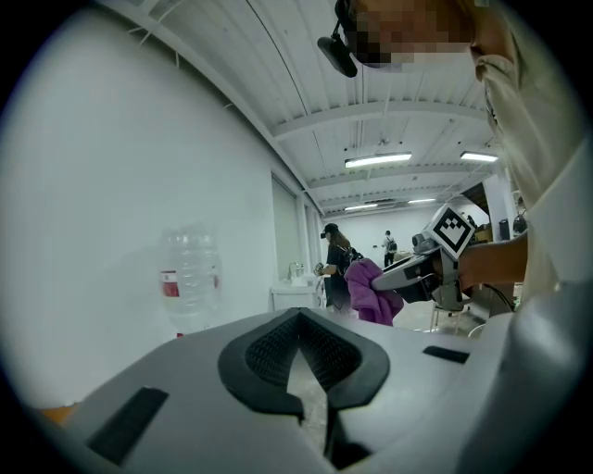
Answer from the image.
Input: Depth estimate for the cloth at <371, 291>, please. Report lengths in meters.
Output: 0.22
Input: Depth estimate for point <400, 127>, please. Report lengths in meters.
Output: 1.72
Input: Depth estimate for point <391, 193>, please. Report lengths in meters.
Output: 3.94
Input: Depth estimate for point <398, 273>, please. Report lengths in meters.
Output: 0.20
Input: Depth estimate for point <375, 269>, please. Report lengths in meters.
Output: 0.23
